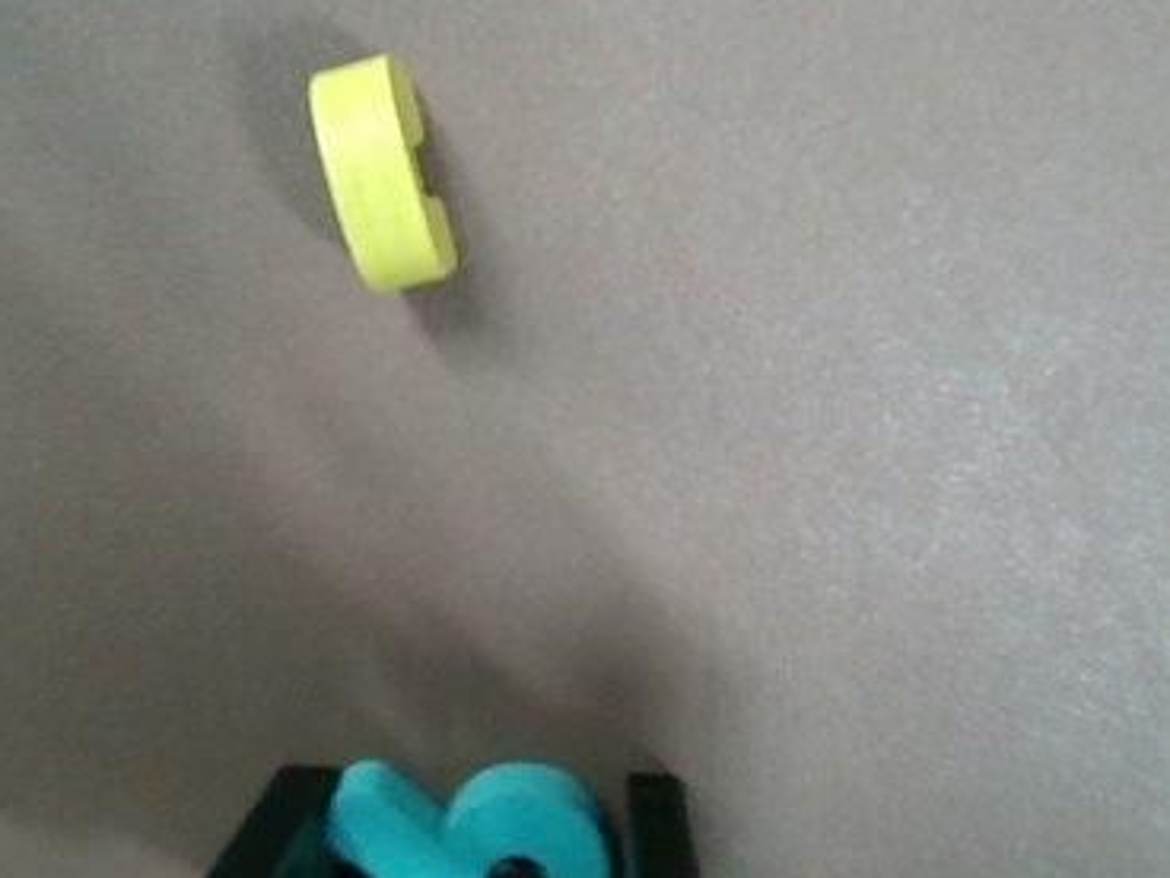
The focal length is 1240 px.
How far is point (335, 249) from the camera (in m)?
0.141
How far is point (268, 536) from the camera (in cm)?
14.7
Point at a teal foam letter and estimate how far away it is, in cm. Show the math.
Pixel: (459, 863)
Endpoints: (357, 871), (612, 871)
Apparent size = 612 − 357 = 255 px
Real size ≈ 3.0 cm
Depth = focal length × real size / apparent size = 1240 × 3.0 / 255 = 14.6 cm
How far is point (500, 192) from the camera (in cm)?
14.0
